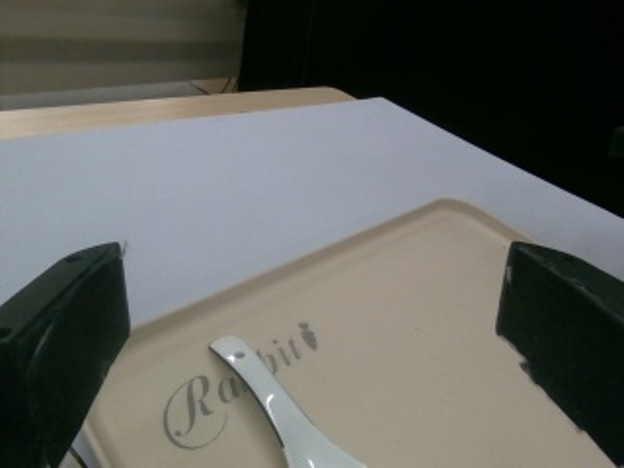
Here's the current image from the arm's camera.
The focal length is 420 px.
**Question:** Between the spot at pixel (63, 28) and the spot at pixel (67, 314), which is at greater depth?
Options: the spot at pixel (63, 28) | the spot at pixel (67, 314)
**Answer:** the spot at pixel (63, 28)

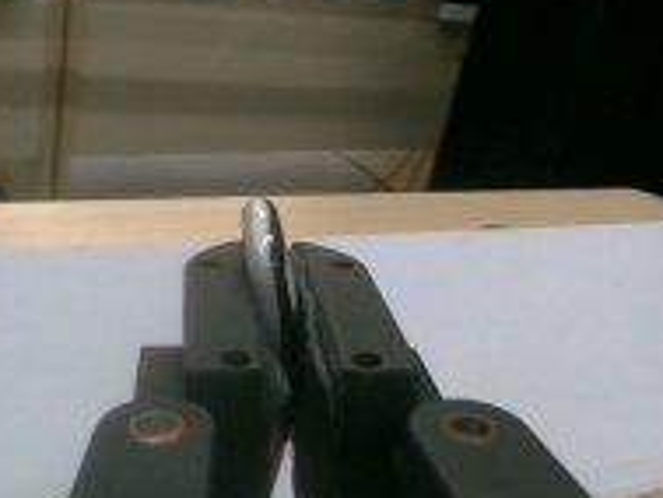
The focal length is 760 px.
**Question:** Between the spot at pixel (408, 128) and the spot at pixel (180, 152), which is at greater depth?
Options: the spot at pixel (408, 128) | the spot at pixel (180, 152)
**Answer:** the spot at pixel (408, 128)

